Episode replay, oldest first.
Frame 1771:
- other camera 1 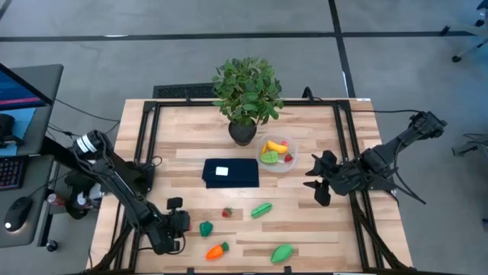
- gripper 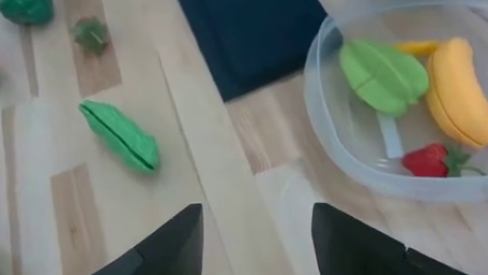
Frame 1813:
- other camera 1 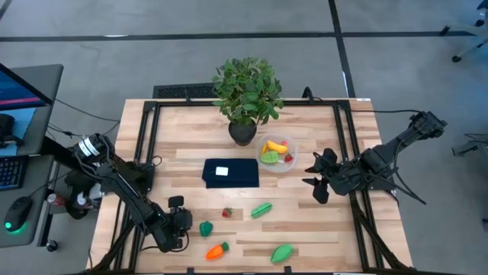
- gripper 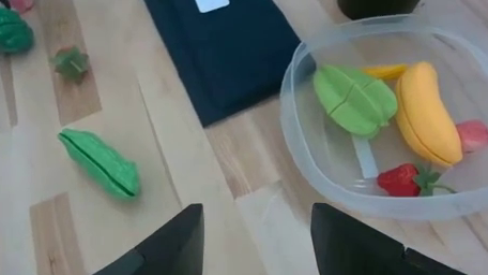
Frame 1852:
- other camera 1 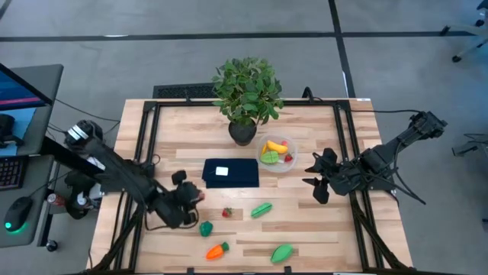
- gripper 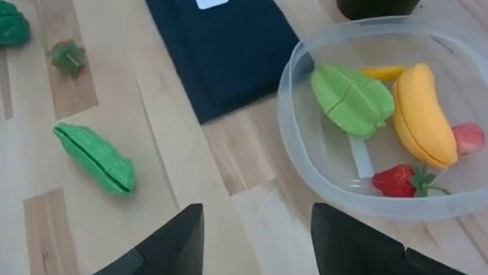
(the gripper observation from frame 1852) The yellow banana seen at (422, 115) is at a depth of 28.5 cm.
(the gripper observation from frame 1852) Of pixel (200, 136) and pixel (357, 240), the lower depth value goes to pixel (357, 240).
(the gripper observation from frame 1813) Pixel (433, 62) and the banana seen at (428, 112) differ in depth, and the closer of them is the banana seen at (428, 112).
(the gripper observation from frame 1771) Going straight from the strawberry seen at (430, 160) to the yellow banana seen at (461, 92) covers 6.0 cm.
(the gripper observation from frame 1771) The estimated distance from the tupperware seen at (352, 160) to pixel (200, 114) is 15.0 cm.
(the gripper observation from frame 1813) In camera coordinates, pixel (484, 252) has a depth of 26.4 cm.
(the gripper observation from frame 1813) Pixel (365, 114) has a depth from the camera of 28.1 cm.
